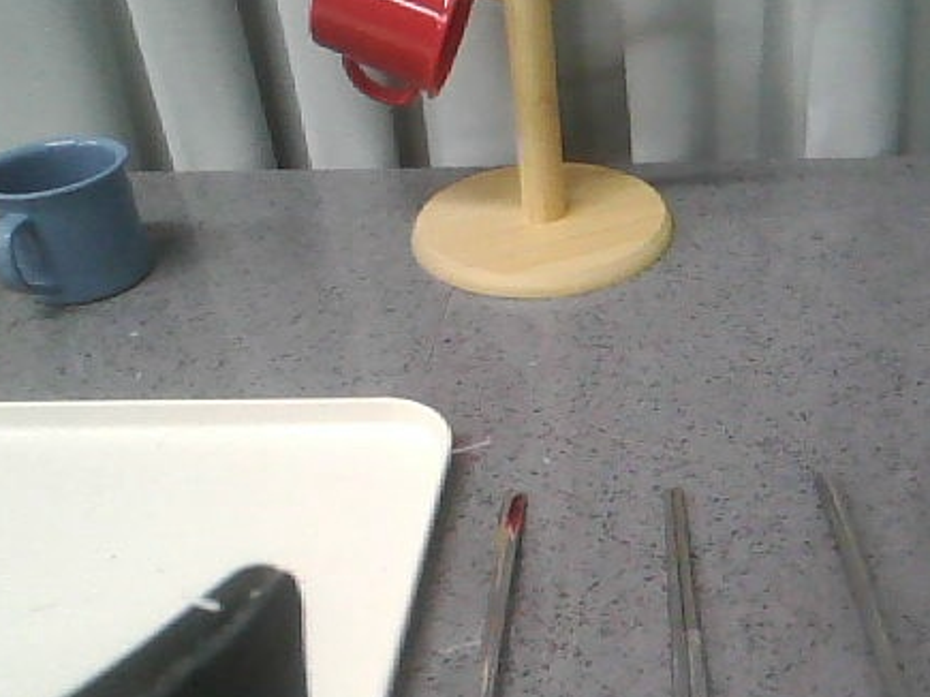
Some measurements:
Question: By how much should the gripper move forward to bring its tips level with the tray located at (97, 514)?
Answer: Still 0.268 m.

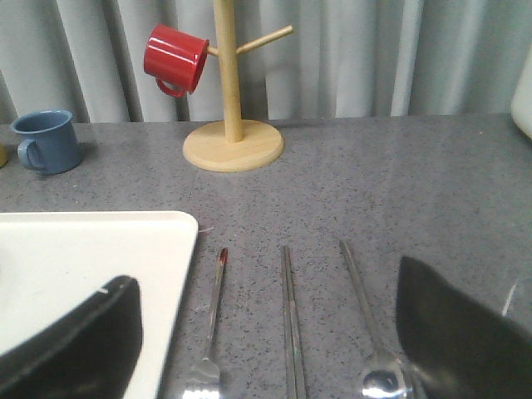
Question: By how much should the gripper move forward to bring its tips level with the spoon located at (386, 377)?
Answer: Still 0.136 m.

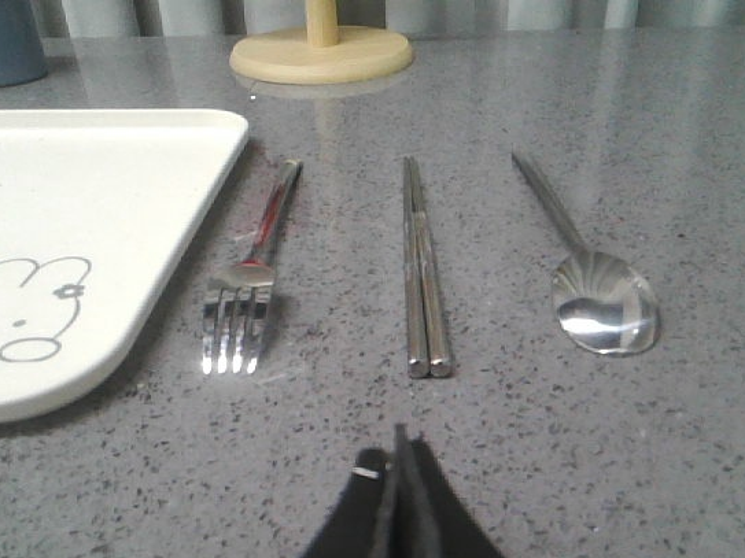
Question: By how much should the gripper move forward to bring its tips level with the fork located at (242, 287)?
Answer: Still 0.136 m.

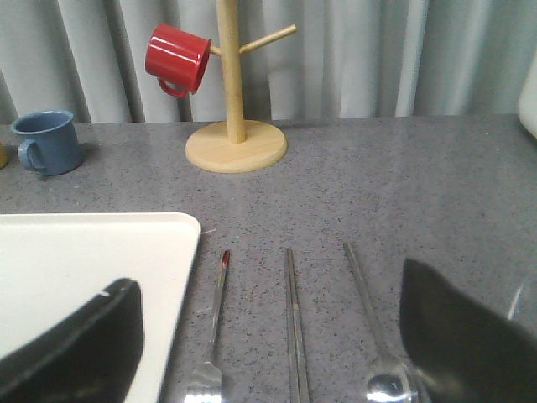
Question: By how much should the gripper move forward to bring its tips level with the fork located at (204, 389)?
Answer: Still 0.132 m.

